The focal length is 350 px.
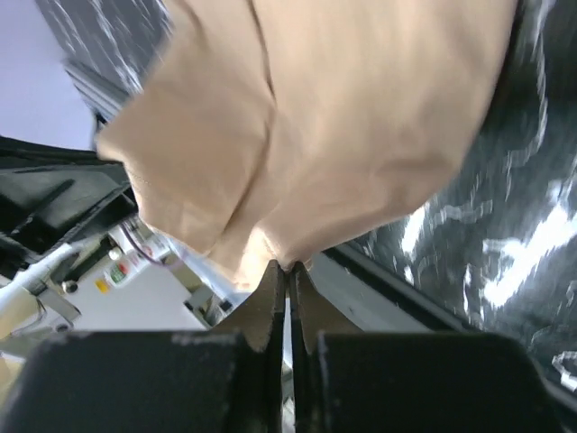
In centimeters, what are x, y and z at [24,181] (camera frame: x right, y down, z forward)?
(-15.8, -2.3, 20.6)

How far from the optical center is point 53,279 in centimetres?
131.6

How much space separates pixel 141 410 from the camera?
0.097ft

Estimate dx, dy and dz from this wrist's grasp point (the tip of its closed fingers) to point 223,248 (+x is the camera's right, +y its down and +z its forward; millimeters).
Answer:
(-39, -3, 60)

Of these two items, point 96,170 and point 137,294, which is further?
point 137,294

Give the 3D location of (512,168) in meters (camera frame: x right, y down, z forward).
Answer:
(0.092, -0.022, 0.146)

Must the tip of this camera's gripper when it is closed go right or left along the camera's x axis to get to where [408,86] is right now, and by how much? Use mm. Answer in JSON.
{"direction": "right", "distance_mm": 49}

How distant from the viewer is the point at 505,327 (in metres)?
0.21

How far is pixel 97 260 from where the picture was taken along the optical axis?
136.4 cm

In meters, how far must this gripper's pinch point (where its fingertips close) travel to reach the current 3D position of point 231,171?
0.10

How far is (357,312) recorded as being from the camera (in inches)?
13.56

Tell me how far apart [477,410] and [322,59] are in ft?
0.56

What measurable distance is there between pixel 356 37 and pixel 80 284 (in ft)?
4.95

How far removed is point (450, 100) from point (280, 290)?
98mm

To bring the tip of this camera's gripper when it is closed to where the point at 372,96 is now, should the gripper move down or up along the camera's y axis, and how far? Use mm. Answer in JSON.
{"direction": "up", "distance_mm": 75}

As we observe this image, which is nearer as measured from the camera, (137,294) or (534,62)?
(534,62)

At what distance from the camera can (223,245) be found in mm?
210

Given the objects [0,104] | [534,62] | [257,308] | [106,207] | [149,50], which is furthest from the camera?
[0,104]

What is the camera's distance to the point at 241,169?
0.22 meters

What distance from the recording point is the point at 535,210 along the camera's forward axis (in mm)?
150

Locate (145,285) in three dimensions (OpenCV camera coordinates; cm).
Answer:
(-97.8, 43.4, 234.7)

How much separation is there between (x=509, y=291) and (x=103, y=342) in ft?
0.69

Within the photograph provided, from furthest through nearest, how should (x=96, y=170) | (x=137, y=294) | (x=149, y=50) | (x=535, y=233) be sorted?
(x=137, y=294), (x=149, y=50), (x=96, y=170), (x=535, y=233)

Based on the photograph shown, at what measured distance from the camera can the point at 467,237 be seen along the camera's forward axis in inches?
7.40

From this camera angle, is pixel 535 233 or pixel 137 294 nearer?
pixel 535 233

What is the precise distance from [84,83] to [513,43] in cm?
64.4

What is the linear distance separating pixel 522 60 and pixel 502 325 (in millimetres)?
156
